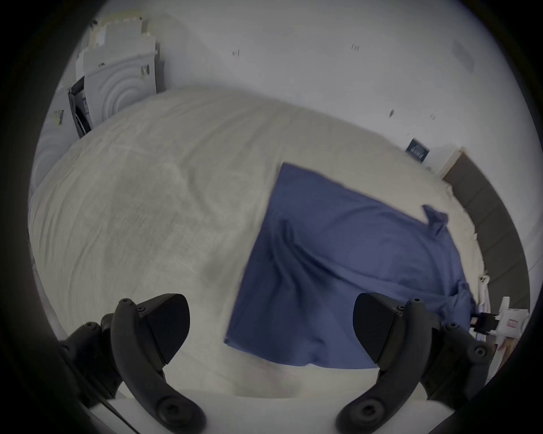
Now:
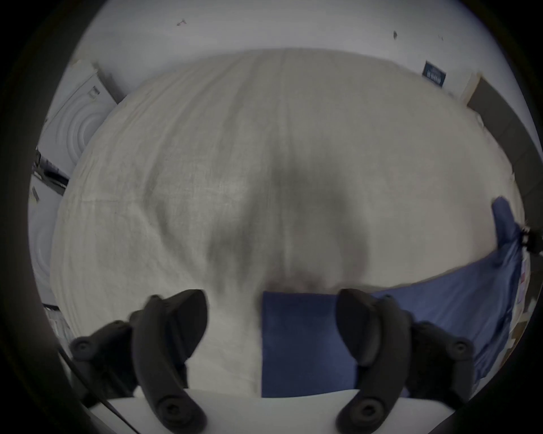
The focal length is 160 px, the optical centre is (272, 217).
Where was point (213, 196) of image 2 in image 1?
[228, 176]
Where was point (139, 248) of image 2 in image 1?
[165, 186]
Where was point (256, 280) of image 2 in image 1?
[239, 217]
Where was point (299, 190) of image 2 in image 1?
[274, 187]
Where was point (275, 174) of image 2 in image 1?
[264, 177]
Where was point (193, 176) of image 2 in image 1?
[219, 163]
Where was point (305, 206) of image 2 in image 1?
[275, 193]
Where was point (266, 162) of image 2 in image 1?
[262, 170]
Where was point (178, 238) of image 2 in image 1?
[199, 188]
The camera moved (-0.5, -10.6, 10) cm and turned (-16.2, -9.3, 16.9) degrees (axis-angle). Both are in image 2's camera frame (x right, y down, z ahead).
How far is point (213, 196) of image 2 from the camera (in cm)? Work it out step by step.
Same point in image 1: (228, 176)
Lens distortion: small
With the camera's turn undone = (228, 176) rotated by (16.2, 9.3, -16.9) degrees = (234, 139)
Shift in y = 139 - 196 = -57 px
Pixels from centre = 139 - 217 = -78 px
Depth = (focal length * move down - pixels from centre * move ahead) / shift = (160 * (-10.6) - (-78) * 10) / (-57) = (-1696 - (-780)) / (-57) = -916 / (-57) = 16.1 cm
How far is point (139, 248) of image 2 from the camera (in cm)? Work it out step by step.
Same point in image 1: (165, 186)
Lens distortion: too large to triangulate
Depth ~ 14.3 cm
